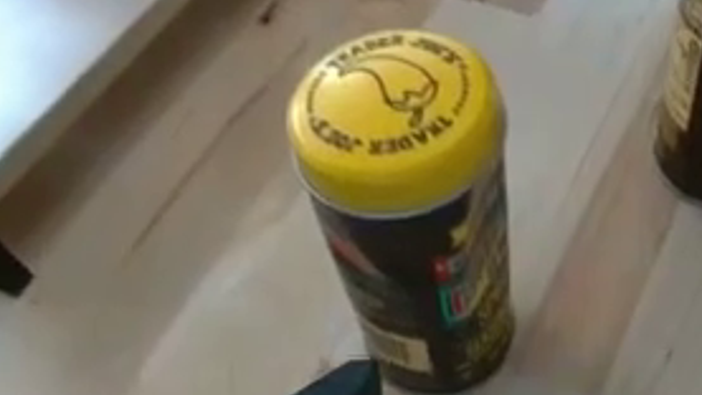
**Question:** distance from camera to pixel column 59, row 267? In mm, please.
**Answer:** Approx. 317 mm.

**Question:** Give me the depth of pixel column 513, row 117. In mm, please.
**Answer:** Approx. 323 mm.

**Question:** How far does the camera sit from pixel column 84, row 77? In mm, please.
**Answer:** Approx. 316 mm.

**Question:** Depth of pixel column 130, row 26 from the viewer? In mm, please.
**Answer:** Approx. 329 mm.

